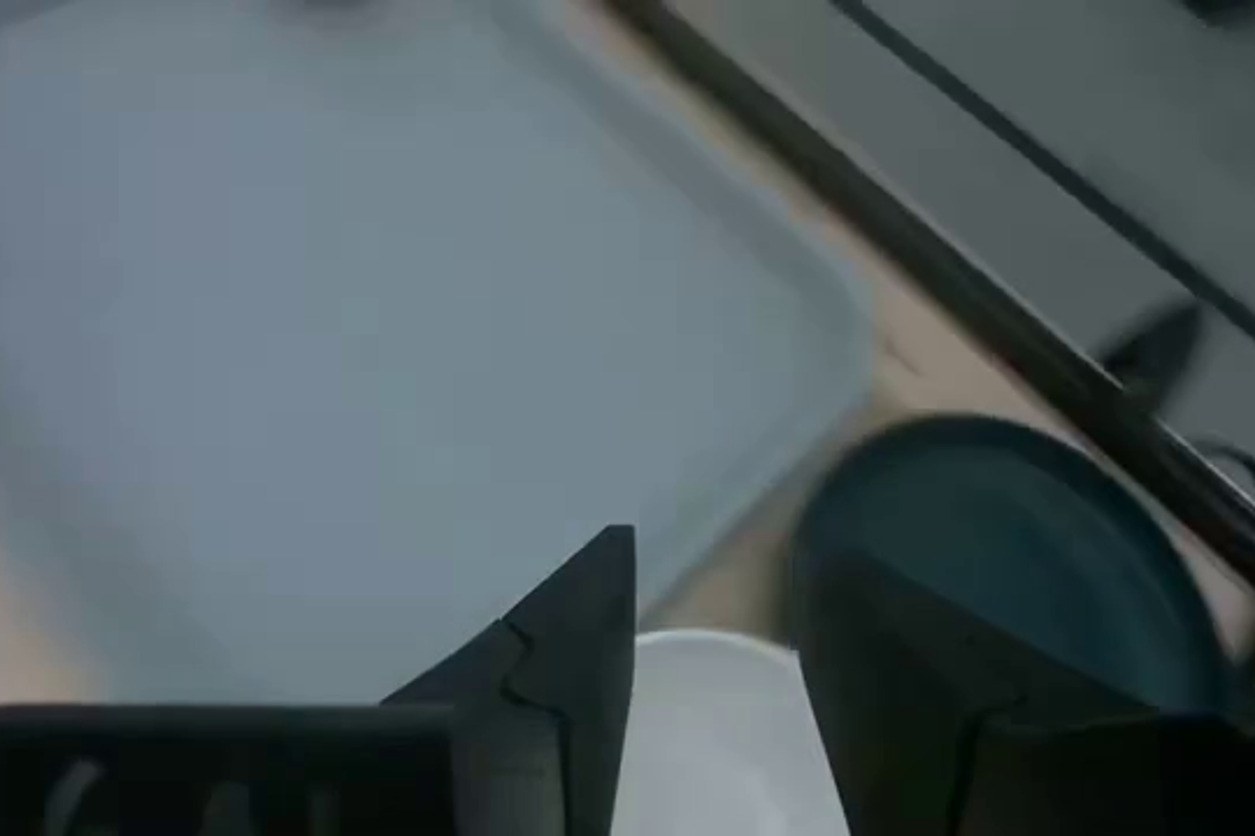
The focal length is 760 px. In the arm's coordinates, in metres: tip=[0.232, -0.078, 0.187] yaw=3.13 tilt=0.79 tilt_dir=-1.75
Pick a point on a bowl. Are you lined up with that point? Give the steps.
Bowl: pixel (696, 744)
Where the gripper would land if lowered vertically: (582, 676)
Error right in the picture ≈ 0.044 m
Error up in the picture ≈ -0.024 m
Picture right, in the arm's axes = (cos(yaw), sin(yaw)) = (cos(3.13), sin(3.13)) = (-1.000, 0.012)
Picture up, in the arm's axes = (-sin(yaw), cos(yaw)) = (-0.012, -1.000)
Move = error right × picture right + error up × picture up = 0.044 × (-1.000, 0.012) + (-0.024) × (-0.012, -1.000) = (-0.044, 0.025) m
Target = tip + move = (0.232, -0.078) + (-0.044, 0.025) = (0.188, -0.053) m
Length of the move = √((-0.044)² + 0.025²) = 0.051 m
Lined up (within 0.02 m)? 0.051 ≥ 0.02, so no
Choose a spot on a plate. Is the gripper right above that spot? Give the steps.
Plate: pixel (1012, 558)
Where the gripper would land if lowered vertically: (582, 676)
Error right in the picture ≈ 0.182 m
Error up in the picture ≈ 0.050 m
Picture right, in the arm's axes = (cos(yaw), sin(yaw)) = (cos(3.13), sin(3.13)) = (-1.000, 0.012)
Picture up, in the arm's axes = (-sin(yaw), cos(yaw)) = (-0.012, -1.000)
Move = error right × picture right + error up × picture up = 0.182 × (-1.000, 0.012) + 0.050 × (-0.012, -1.000) = (-0.183, -0.048) m
Target = tip + move = (0.232, -0.078) + (-0.183, -0.048) = (0.049, -0.126) m
Length of the move = √((-0.183)² + (-0.048)²) = 0.189 m
Lined up (within 0.02 m)? 0.189 ≥ 0.02, so no
